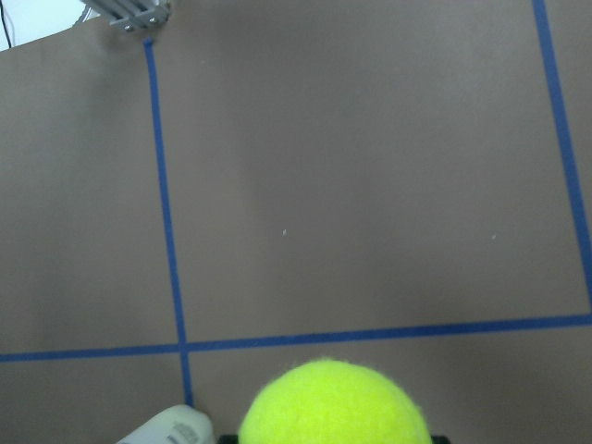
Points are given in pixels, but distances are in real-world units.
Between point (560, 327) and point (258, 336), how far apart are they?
27.7 cm

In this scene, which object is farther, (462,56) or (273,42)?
(273,42)

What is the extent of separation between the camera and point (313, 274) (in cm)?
42.7

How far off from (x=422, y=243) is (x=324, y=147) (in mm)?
134

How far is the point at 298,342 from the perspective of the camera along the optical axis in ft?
1.403

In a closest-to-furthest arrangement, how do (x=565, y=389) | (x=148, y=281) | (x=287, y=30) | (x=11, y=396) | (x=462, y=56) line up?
(x=565, y=389)
(x=462, y=56)
(x=287, y=30)
(x=148, y=281)
(x=11, y=396)

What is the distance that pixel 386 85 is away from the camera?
41.5cm

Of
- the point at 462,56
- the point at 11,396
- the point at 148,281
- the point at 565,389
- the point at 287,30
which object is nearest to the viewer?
the point at 565,389

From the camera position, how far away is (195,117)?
47.2 centimetres

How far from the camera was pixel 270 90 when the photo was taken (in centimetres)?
44.9

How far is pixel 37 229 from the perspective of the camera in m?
0.527

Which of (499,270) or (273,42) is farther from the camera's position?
(273,42)

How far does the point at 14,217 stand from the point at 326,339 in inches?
16.61

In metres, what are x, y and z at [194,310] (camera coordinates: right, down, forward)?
(-0.110, 0.097, 0.462)

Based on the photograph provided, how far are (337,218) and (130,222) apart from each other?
0.787 ft

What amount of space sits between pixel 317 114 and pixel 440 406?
0.989 ft

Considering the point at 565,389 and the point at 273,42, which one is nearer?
the point at 565,389

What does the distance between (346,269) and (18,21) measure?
58.8 cm

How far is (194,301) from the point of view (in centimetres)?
46.2

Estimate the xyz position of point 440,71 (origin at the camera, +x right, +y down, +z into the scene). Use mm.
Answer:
(136, -140, 401)

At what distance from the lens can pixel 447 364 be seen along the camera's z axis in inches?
15.27

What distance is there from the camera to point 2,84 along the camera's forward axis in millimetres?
554

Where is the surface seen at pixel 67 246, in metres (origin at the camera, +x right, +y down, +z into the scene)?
(-0.276, 0.031, 0.514)
